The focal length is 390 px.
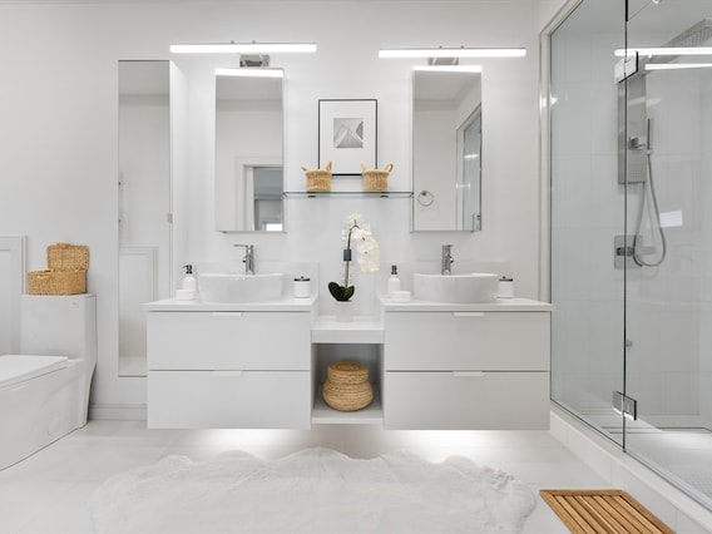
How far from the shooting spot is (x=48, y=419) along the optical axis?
1993mm

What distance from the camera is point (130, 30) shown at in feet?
7.54

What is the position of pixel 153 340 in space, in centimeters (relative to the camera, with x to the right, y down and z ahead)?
(-95, 34, 177)

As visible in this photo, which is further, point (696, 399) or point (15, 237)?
point (15, 237)

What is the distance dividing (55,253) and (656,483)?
3.21m

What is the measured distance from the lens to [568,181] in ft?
7.34

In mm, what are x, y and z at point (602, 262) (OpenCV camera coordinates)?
(1256, -22, 2038)

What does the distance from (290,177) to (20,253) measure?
1714 millimetres

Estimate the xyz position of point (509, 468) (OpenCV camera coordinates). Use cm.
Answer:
(73, 96, 189)

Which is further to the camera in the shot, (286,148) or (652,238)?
(286,148)

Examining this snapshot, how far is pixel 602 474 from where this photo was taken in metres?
1.84

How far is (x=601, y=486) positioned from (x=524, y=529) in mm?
535

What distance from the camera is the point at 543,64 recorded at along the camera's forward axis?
236cm

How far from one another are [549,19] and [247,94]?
1.79m

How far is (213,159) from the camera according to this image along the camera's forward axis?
2.28 metres

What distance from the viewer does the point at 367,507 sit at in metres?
1.55

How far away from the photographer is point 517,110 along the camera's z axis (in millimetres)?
2384

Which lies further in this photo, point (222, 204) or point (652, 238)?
point (222, 204)

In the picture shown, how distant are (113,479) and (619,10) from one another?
319 cm

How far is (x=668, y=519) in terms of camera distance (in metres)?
1.47

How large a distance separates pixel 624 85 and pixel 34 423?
3356mm
